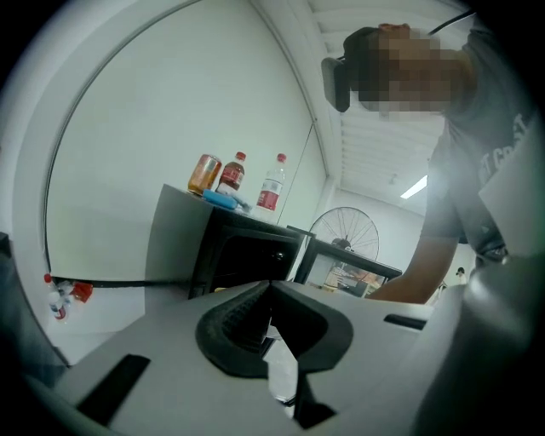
(1) distance camera the spot at (202, 106)
In cm, please.
Solution: 46.4 centimeters
(2) Point to the can. (Use "skip" if it's out of view.)
Solution: (204, 174)
(3) Estimate depth: the fan. In cm, please. (Use "skip" if it's out of view.)
Solution: 110.7 centimeters
